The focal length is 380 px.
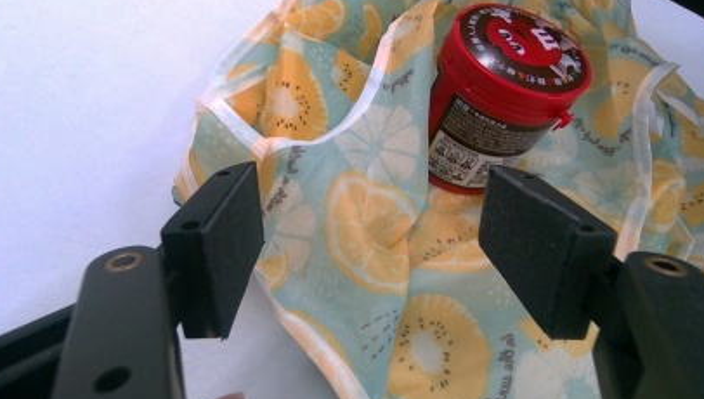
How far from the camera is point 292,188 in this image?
142 millimetres

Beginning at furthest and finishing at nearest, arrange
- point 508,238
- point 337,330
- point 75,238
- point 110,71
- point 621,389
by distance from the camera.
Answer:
1. point 110,71
2. point 75,238
3. point 337,330
4. point 508,238
5. point 621,389

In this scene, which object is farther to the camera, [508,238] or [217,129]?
[217,129]

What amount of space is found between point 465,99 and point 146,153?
15.5cm

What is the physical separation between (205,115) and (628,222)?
195 millimetres

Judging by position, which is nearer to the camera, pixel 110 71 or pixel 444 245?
pixel 444 245

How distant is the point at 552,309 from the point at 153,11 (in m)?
0.278

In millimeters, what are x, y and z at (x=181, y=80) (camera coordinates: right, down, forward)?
(-99, -69, 215)

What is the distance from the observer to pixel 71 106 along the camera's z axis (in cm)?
19.1

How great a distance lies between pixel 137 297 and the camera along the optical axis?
6.0 centimetres

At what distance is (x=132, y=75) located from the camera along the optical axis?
210mm

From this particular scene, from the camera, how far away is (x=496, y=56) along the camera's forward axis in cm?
15.7

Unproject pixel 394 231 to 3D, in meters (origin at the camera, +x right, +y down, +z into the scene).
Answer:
(0.016, 0.012, 0.147)

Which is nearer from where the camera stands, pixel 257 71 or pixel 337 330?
pixel 337 330

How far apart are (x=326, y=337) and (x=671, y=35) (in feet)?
1.506

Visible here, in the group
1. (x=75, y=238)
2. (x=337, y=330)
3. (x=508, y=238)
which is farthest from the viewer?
(x=75, y=238)

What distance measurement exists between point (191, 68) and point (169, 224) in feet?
0.597

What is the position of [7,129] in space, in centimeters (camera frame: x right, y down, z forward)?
(-16.5, -3.4, 17.6)

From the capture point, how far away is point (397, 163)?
157mm

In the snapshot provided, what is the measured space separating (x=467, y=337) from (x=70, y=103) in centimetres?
22.1

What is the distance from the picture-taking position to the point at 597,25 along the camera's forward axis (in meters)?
0.237

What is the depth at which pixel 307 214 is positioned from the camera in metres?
0.137

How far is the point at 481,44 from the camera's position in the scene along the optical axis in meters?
0.160
